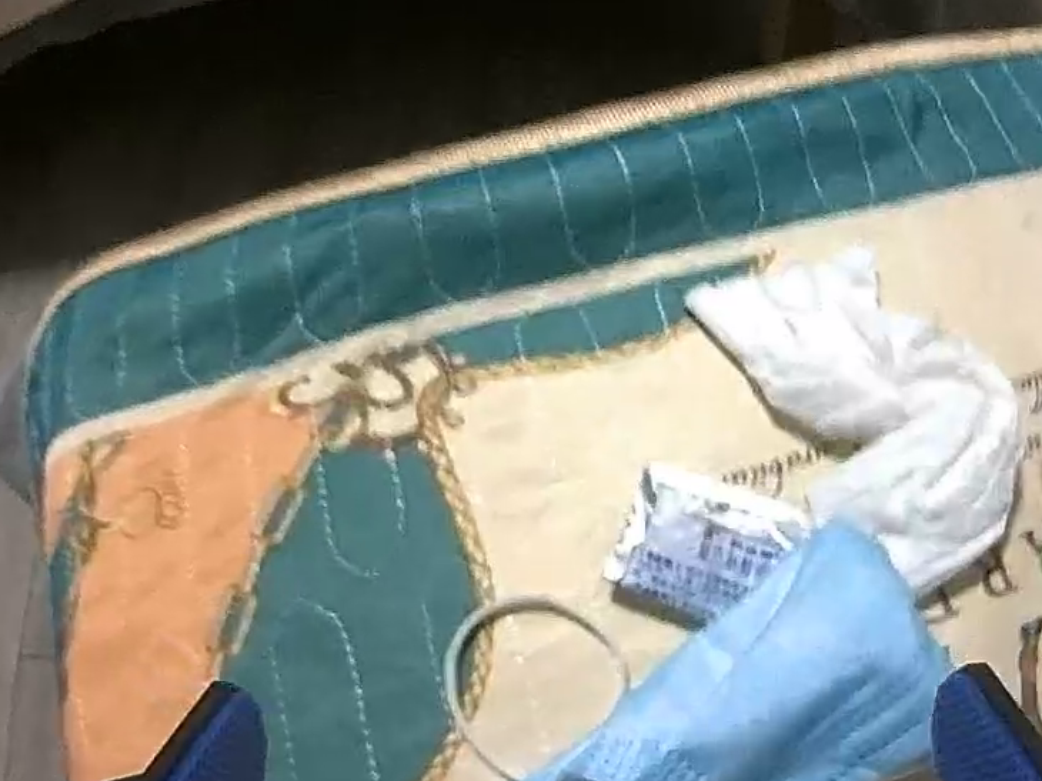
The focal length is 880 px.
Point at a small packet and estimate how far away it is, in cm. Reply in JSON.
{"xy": [697, 554], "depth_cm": 19.1}
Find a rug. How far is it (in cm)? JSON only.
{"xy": [261, 533], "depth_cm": 20.5}
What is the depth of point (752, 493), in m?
0.205
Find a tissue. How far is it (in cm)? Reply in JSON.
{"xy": [889, 390], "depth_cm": 20.4}
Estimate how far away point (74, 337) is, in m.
0.234
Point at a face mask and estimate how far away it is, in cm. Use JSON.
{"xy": [732, 704], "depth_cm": 14.8}
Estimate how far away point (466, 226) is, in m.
0.235
